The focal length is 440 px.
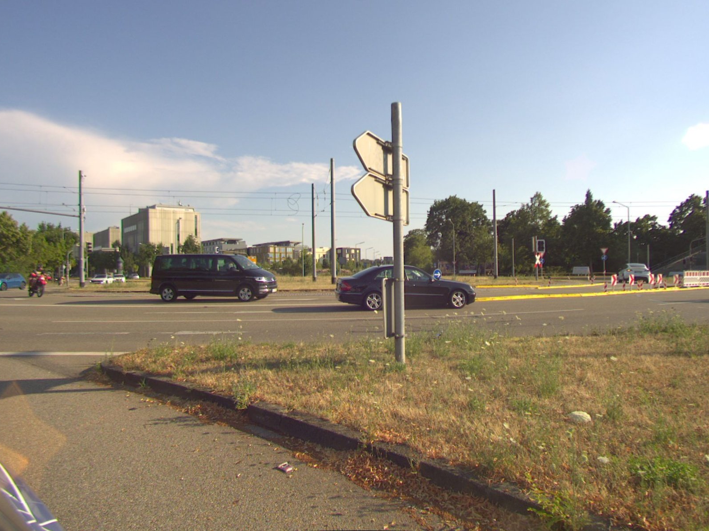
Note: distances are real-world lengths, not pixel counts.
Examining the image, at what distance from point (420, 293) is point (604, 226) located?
5710cm

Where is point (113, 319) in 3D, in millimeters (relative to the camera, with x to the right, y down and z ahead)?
(-6711, 1470, 12480)

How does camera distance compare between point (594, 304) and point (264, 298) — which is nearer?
point (594, 304)

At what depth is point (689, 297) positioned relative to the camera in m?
17.3

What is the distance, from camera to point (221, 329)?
1013 cm

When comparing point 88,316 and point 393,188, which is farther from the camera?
point 88,316

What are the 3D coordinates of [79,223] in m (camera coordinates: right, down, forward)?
(-20.65, -3.07, 33.59)

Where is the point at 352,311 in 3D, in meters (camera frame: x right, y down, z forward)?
(-0.06, 1.37, 13.45)

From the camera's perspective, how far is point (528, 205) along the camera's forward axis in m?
69.6

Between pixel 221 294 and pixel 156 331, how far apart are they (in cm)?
798

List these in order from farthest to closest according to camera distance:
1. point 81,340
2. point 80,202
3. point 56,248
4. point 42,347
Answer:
point 56,248 → point 80,202 → point 81,340 → point 42,347

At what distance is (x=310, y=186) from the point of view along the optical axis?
1563 inches

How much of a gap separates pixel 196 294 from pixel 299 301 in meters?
4.55

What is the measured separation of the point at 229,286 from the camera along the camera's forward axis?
18.0m

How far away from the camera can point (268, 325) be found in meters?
10.8

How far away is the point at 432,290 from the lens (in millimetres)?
14227

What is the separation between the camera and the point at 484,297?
17376 millimetres

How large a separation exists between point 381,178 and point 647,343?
192 inches

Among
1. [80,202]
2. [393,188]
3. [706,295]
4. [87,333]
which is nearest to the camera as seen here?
[393,188]

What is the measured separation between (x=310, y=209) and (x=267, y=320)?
2850 cm

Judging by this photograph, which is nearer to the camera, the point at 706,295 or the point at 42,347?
the point at 42,347

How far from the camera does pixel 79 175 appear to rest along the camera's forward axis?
33.7 m

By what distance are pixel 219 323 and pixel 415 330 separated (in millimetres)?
4969
